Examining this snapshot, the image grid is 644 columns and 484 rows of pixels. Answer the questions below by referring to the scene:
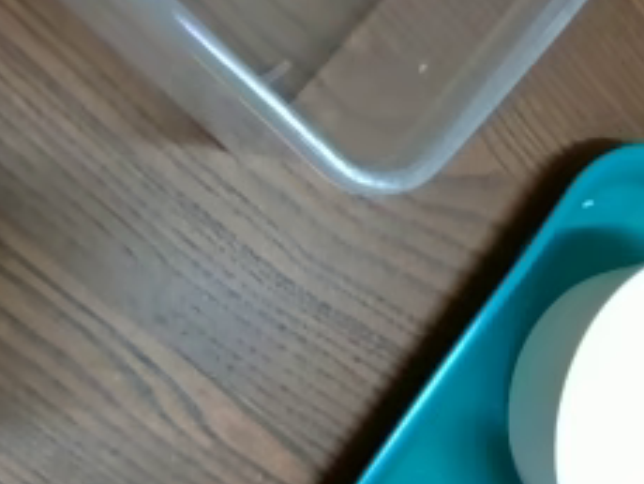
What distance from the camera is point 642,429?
0.34 metres

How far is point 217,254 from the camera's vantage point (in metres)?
0.29

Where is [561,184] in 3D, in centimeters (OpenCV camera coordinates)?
(8.9, -2.2, 33.7)

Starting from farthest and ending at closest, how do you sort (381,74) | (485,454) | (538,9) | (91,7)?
(485,454), (381,74), (91,7), (538,9)

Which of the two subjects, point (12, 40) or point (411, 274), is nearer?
point (12, 40)

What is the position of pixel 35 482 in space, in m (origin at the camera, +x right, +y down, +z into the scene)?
(-0.083, 0.069, 0.268)

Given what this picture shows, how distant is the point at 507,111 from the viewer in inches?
12.81

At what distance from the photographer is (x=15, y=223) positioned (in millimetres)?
262

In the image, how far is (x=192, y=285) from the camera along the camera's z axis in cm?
28.3

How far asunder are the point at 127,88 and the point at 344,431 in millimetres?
131

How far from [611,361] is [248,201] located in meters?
0.15

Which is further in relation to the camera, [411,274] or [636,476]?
[636,476]

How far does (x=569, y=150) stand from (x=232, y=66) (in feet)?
0.61

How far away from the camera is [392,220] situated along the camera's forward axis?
0.31m

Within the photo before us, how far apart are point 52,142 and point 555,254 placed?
0.590 ft

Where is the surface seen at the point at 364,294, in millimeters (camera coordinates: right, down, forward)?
(14, 17, 307)

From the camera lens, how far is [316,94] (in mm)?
297

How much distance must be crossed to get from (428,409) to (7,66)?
171mm

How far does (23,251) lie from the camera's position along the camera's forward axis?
263 millimetres

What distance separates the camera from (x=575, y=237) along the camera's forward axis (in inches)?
13.22

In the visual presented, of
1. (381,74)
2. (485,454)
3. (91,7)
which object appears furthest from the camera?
(485,454)

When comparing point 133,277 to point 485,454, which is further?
point 485,454

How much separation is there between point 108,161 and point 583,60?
18.0cm
